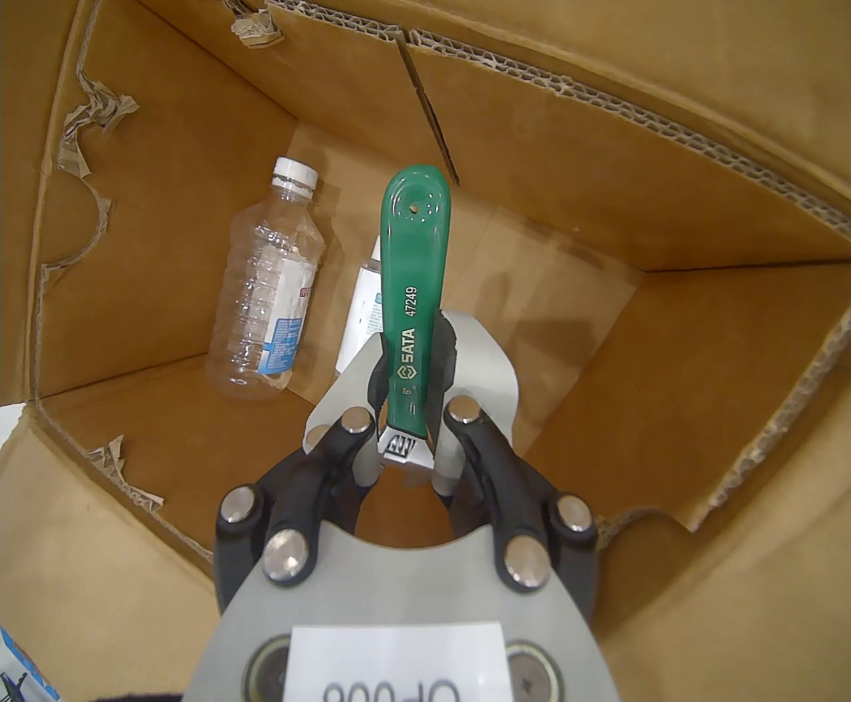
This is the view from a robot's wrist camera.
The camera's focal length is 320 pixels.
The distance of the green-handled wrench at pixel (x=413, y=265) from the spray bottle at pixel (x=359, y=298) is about 5.4 in.
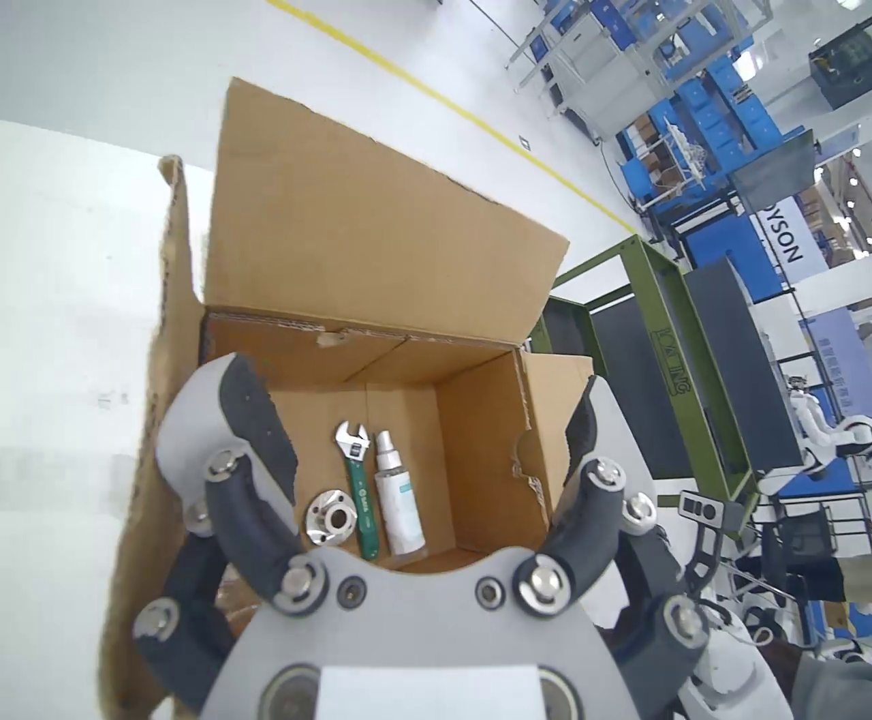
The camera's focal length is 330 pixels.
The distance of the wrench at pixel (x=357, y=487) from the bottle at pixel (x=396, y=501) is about 1.8 in.
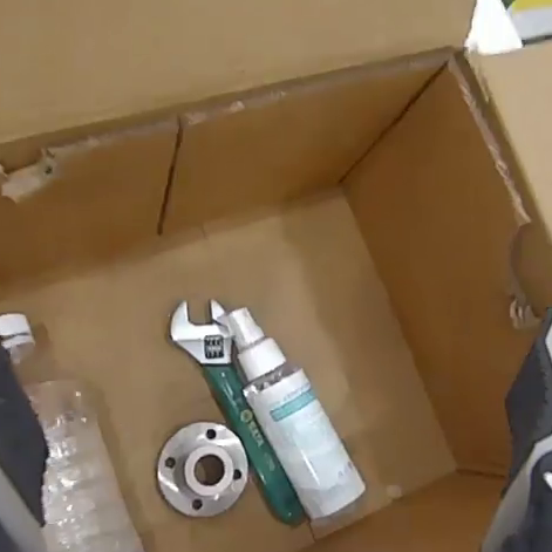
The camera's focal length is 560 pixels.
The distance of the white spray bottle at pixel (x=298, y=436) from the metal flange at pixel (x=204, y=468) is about 2.4 in.
